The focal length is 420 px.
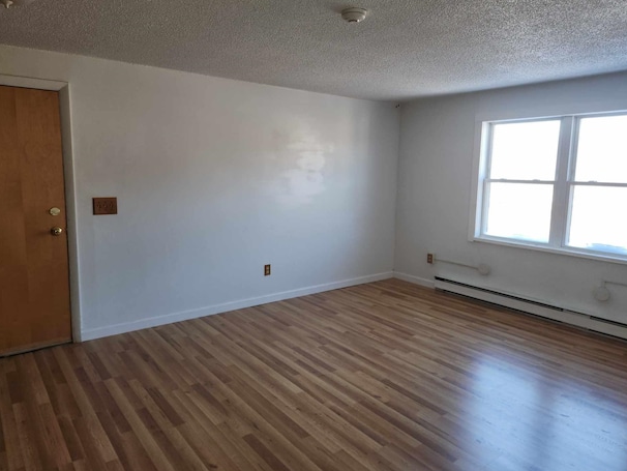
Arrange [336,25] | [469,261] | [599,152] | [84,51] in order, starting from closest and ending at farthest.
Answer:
[336,25] < [84,51] < [599,152] < [469,261]

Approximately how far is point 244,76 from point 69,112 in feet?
4.92

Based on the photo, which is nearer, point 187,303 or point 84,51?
point 84,51

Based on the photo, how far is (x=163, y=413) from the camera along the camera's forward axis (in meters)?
2.50

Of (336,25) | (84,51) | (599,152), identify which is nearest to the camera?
(336,25)

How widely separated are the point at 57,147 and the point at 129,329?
1.64 metres

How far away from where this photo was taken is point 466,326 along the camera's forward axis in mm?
4020

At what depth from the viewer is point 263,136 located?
4.32 meters

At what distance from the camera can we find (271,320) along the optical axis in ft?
13.4

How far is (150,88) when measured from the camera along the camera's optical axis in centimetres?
359

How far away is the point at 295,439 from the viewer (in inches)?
90.0

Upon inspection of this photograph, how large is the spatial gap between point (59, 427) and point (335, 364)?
5.90ft

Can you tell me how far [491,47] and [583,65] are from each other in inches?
41.3

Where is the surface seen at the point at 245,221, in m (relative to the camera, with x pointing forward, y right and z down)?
(4.32, -0.70, -0.15)

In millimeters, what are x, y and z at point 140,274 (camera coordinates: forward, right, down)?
(3736, -1546, 350)

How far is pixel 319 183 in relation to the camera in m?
4.87

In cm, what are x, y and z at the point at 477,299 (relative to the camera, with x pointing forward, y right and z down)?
(482, 186, 73)

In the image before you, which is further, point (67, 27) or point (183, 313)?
point (183, 313)

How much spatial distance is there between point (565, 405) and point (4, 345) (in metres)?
4.00

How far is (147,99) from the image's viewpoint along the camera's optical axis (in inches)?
141

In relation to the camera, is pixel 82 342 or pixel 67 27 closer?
pixel 67 27

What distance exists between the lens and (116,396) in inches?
105

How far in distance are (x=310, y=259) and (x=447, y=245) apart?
5.49 feet
